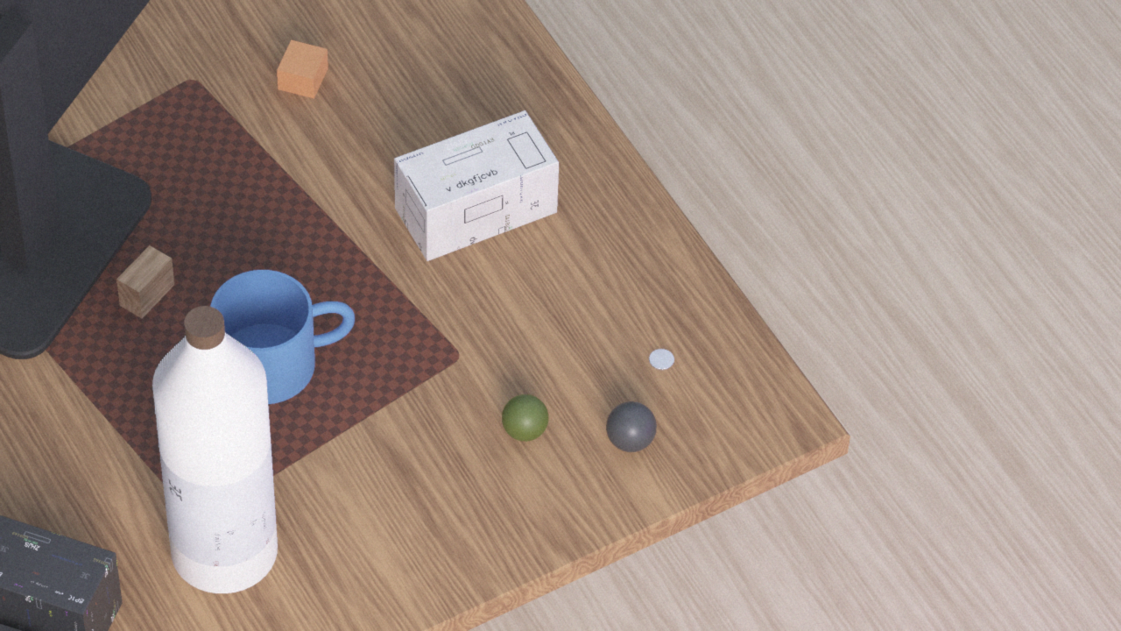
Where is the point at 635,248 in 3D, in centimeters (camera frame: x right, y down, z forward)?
(6.6, -5.9, 318.6)

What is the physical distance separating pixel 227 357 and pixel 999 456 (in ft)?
5.056

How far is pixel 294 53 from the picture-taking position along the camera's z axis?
3.278 m

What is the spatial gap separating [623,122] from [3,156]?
4.810 feet

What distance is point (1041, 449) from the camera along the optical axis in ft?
13.459

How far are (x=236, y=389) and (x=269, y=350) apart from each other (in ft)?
0.814

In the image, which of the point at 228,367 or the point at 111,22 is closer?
the point at 228,367

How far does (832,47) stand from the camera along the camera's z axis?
4461 millimetres

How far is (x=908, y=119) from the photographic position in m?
4.394

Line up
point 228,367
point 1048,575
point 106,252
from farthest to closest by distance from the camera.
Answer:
point 1048,575 → point 106,252 → point 228,367

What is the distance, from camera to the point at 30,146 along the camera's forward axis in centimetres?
304.5

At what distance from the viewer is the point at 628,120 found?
172.50 inches

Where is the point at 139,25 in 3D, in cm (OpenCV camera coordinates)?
(-38.8, -26.7, 332.9)

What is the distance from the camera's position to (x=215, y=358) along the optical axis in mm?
2749

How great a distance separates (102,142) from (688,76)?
1.319m

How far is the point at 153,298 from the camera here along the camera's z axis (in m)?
3.126
